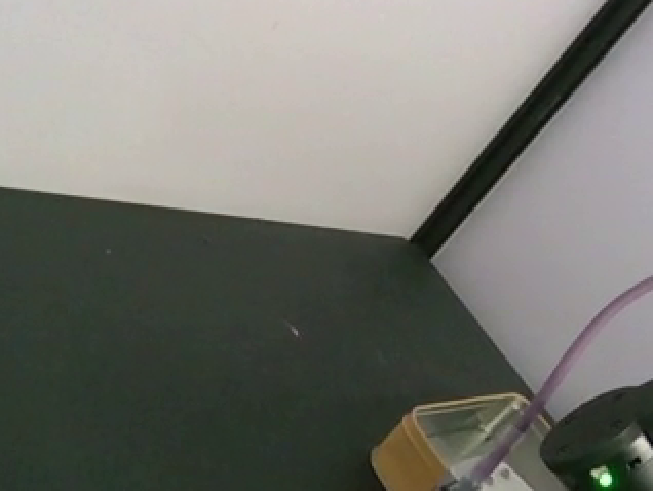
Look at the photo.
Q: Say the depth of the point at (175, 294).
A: About 65.8 centimeters.
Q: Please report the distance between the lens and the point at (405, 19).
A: About 77.1 centimeters.
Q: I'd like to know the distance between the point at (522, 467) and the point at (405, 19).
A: That's roughly 42.8 centimeters.
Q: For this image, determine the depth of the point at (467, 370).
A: That's 84.1 centimeters.
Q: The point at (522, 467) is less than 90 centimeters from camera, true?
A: yes
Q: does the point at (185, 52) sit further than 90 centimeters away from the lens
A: no
